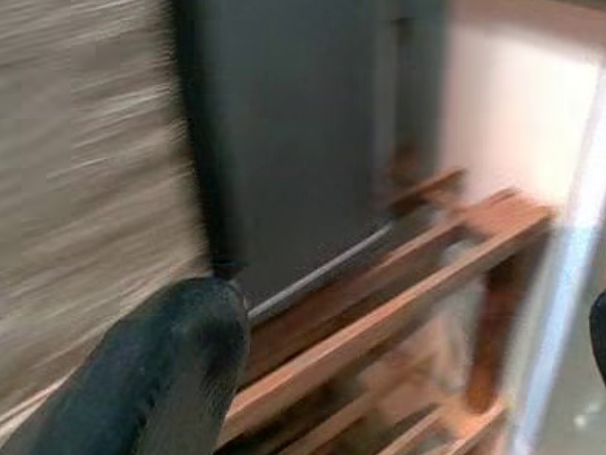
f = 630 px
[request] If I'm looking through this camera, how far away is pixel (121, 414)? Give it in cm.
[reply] Looks like 6.4 cm.
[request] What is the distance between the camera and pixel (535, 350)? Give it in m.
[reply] 0.467 m, roughly.
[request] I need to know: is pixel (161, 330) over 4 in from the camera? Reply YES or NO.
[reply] NO
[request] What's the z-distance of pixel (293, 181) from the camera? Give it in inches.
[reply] The camera is 11.3 in from pixel (293, 181).
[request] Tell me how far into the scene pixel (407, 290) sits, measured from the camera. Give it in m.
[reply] Its depth is about 0.352 m.
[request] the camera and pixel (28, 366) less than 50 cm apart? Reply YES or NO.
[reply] YES
